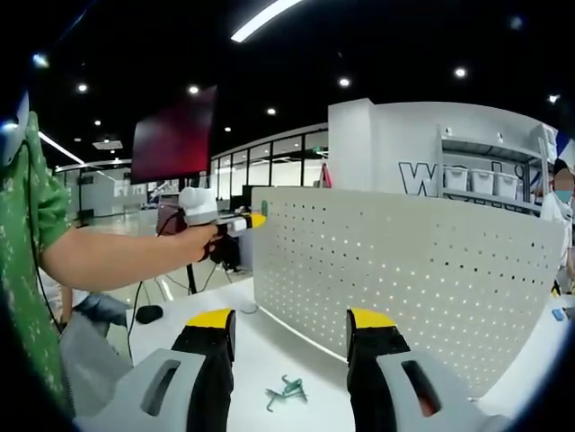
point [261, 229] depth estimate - 50 centimeters
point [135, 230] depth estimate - 343 centimeters
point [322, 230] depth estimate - 36 centimeters
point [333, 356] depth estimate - 36 centimeters
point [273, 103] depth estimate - 330 centimeters
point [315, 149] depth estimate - 372 centimeters
